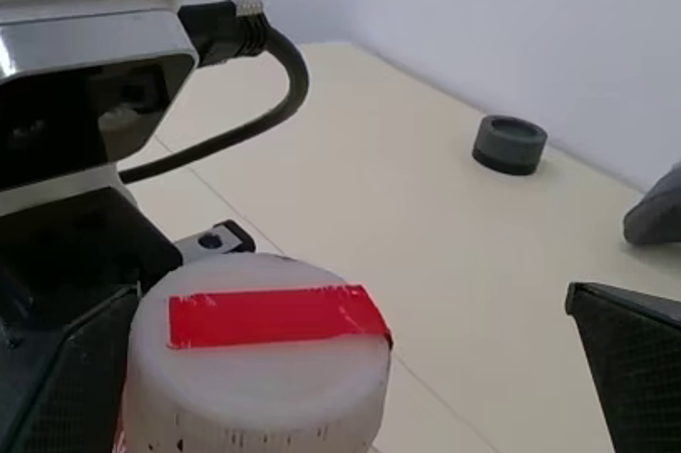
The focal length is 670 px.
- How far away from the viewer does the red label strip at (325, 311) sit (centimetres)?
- Approx. 10.3 centimetres.
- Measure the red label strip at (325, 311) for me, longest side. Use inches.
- Approx. 1.3 inches.
